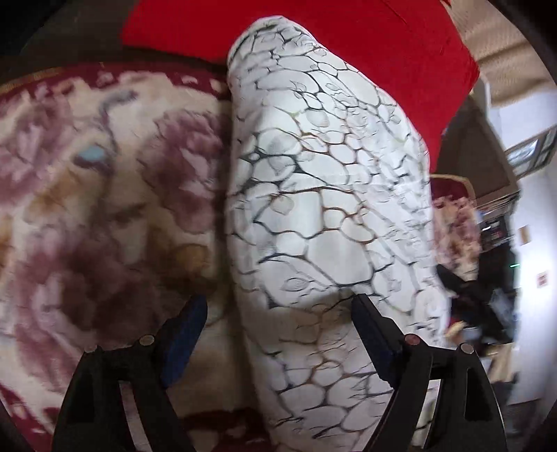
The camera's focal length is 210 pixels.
- Please tell me the depth of point (305,160) as seen from the camera.
A. 56.9 centimeters
B. 33.1 centimeters
C. 11.2 centimeters
D. 19.3 centimeters
- C
- Please tell me the depth of point (287,400) as seen from the camera.
A. 4.9 centimeters
B. 9.3 centimeters
C. 32.5 centimeters
D. 17.3 centimeters
- B
- Please tell me the depth of point (209,150) as seen from the camera.
A. 8.5 centimeters
B. 24.7 centimeters
C. 14.5 centimeters
D. 5.0 centimeters
- C
- Please tell me the depth of point (328,356) as seen from the camera.
A. 14.3 centimeters
B. 6.6 centimeters
C. 4.5 centimeters
D. 9.7 centimeters
- D
- Please tell me the depth of point (383,251) as seen from the camera.
A. 5.9 centimeters
B. 12.0 centimeters
- B
